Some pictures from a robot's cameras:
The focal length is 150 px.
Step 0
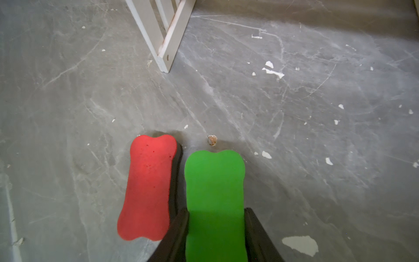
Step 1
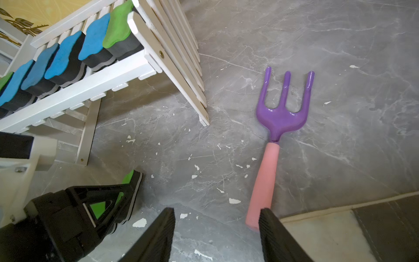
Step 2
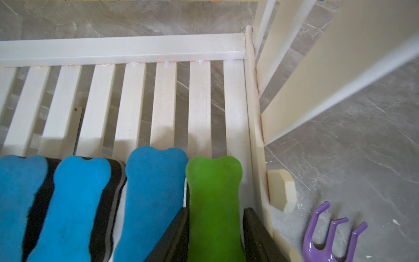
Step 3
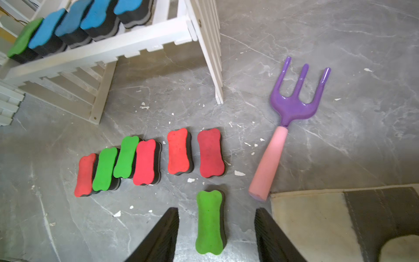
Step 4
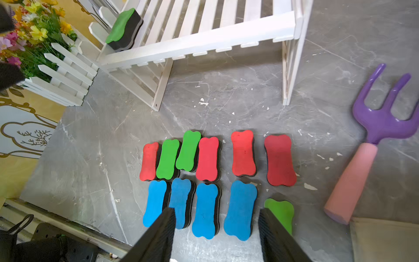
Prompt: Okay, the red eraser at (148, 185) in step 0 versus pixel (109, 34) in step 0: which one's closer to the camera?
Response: The red eraser at (148, 185) in step 0.

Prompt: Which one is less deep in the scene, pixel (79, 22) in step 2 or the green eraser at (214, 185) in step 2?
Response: The green eraser at (214, 185) in step 2.

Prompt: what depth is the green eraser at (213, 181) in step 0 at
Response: 9 cm.

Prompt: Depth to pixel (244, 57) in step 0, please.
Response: 16 cm.

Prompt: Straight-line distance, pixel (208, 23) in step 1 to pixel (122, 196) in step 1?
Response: 39 cm.

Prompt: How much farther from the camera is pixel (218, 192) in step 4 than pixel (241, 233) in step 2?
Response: 14 cm.

